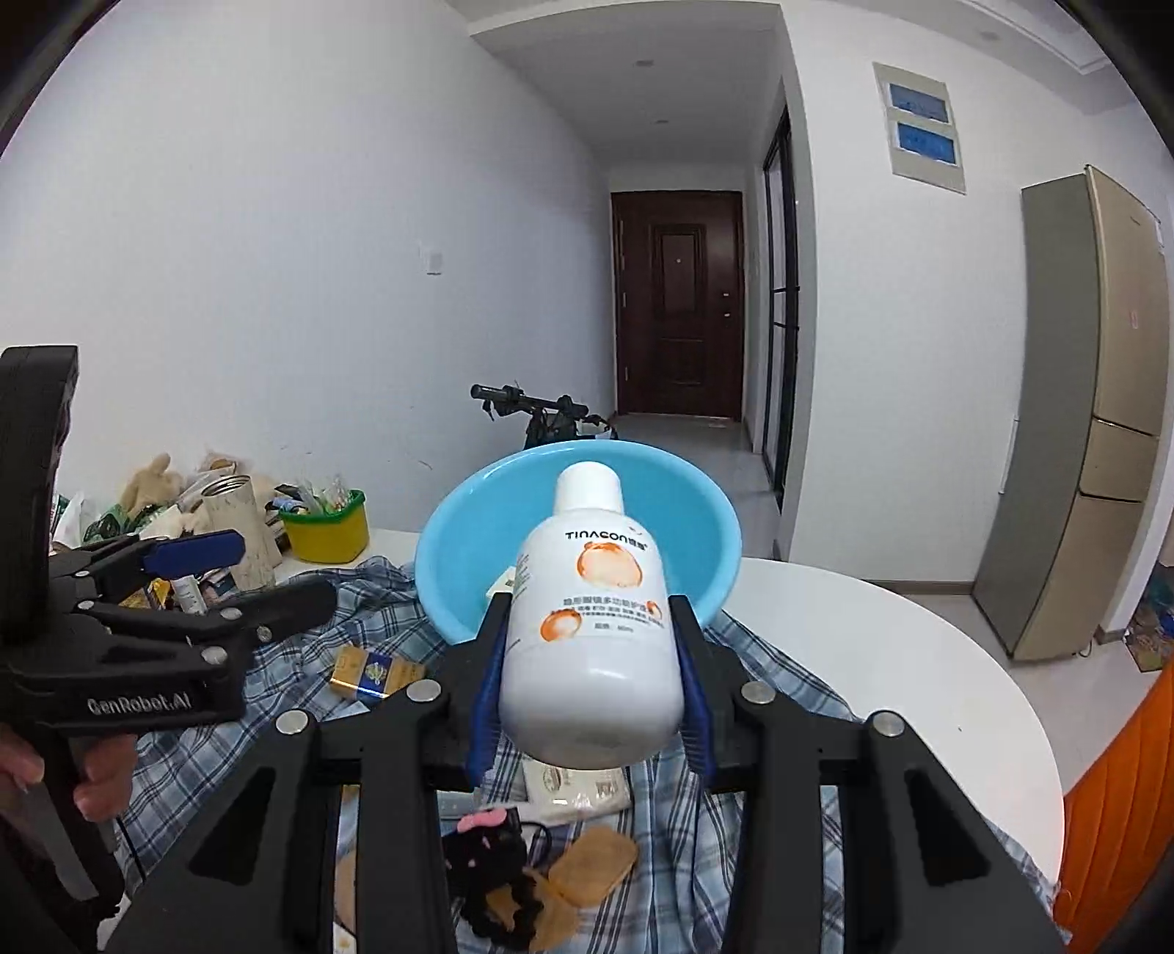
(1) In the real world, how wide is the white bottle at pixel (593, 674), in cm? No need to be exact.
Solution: 3 cm, roughly.
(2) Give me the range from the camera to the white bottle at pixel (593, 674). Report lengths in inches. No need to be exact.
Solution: Around 3 in.
